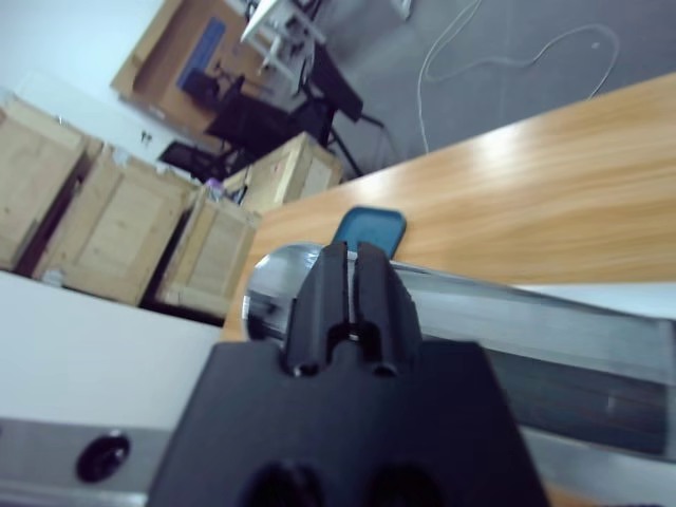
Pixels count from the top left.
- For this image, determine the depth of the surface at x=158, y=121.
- ~3193 millimetres
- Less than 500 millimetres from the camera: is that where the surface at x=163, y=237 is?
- no
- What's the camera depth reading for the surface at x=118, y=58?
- ~3013 millimetres
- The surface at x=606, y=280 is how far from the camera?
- ~318 millimetres
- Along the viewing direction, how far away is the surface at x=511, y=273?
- ~389 millimetres
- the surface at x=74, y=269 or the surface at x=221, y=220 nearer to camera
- the surface at x=74, y=269
